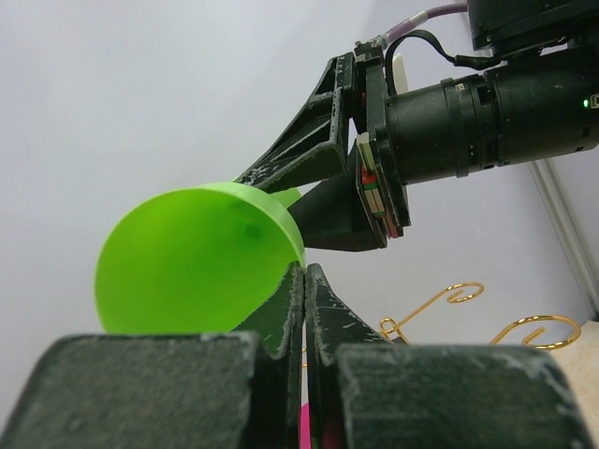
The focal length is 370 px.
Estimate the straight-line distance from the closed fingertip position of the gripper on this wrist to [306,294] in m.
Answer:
0.037

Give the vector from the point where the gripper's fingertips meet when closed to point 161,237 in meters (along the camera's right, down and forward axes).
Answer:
(-0.063, -0.014, 0.009)

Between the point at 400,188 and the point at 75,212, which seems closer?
the point at 400,188

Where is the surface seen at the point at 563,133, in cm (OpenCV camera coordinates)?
(13.4, -4.7, 18.7)

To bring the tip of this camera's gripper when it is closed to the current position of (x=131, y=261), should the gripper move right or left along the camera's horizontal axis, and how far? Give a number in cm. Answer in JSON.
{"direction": "left", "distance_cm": 7.2}

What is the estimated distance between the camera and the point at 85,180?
50.5 centimetres

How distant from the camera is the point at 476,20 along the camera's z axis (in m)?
0.192

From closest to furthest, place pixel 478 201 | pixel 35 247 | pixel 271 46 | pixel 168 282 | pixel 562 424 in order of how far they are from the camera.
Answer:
pixel 562 424 → pixel 168 282 → pixel 35 247 → pixel 271 46 → pixel 478 201

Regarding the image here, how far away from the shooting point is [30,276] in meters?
0.480

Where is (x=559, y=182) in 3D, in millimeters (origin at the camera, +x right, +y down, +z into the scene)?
(509, -84, 722)

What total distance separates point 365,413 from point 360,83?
0.238 m

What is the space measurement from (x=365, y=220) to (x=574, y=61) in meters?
0.135

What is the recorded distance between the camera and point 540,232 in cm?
74.2

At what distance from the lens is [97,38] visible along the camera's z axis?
514 millimetres

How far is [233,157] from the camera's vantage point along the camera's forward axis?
1.874 feet

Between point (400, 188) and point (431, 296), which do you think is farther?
point (431, 296)

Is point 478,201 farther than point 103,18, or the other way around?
point 478,201

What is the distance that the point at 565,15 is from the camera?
0.556ft

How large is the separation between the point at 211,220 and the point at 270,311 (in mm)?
97

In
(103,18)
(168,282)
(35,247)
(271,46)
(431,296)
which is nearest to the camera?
(168,282)

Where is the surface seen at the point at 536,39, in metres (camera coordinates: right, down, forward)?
(0.118, -0.094, 0.183)

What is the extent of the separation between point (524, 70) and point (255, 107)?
0.452 m

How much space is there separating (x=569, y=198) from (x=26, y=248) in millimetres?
928

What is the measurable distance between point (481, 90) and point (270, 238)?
0.141 meters

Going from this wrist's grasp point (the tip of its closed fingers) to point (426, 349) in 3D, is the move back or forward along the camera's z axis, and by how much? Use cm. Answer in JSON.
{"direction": "back", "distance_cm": 11.6}

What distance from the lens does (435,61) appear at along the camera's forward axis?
694mm

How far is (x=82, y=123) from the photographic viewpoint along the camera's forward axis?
0.505 m
